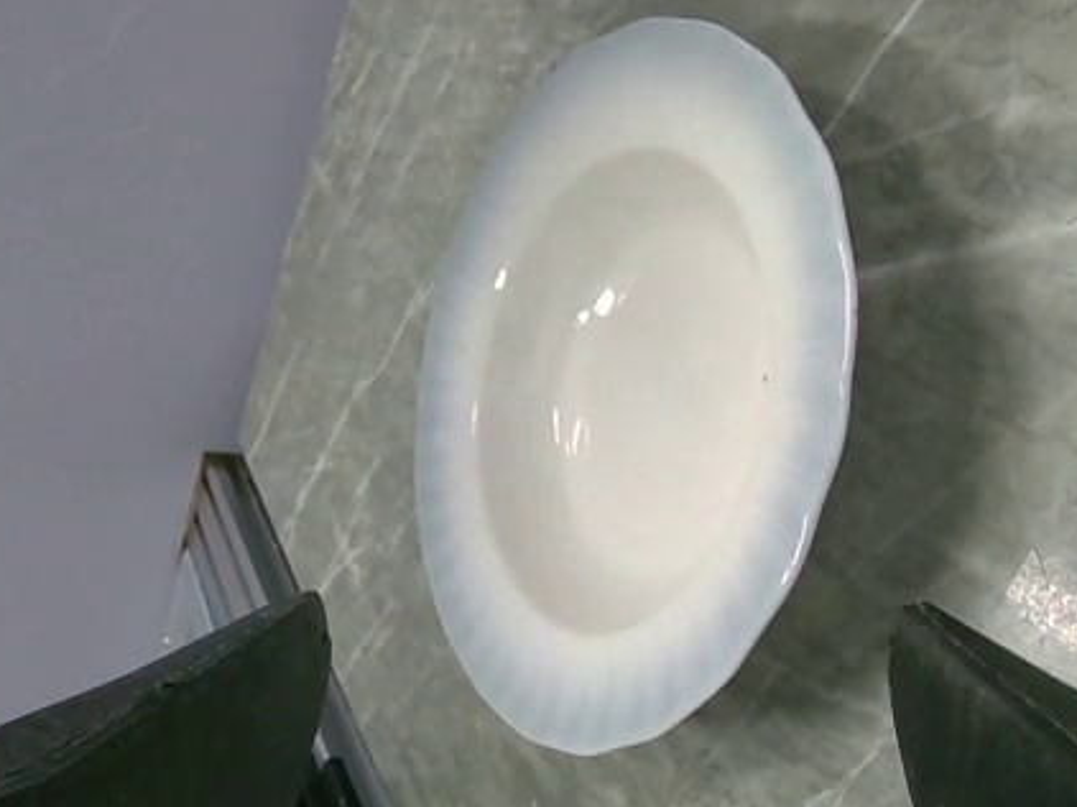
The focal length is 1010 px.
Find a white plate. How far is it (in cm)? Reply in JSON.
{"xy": [644, 335], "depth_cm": 28.2}
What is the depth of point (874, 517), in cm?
22.5
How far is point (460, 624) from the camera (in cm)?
29.7
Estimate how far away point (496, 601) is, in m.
0.289
